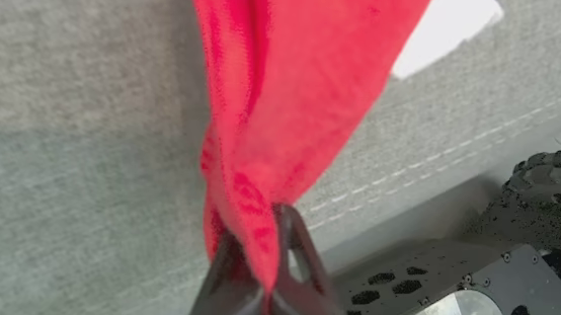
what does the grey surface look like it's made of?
woven fabric

whats closer to the camera the point at (x=135, y=307) or the point at (x=509, y=273)
Return JSON.
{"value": "point at (x=135, y=307)"}

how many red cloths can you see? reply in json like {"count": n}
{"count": 1}

The white label at pixel (x=450, y=21) is less than 30 cm from camera, true? Return JSON.
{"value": true}

How much farther away does the point at (x=396, y=117) sit than the point at (x=32, y=126)? Give it in centimeters. Return JSON.
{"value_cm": 4.7}

What depth would a depth sensor at the camera report for the point at (x=146, y=171)? Give it in centimeters. Return JSON.
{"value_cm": 10.1}

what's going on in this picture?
a dark gripper is holding a piece of bright red cloth over a grey fabric surface with a line of stitching, with black robot hardware in the lower right corner.

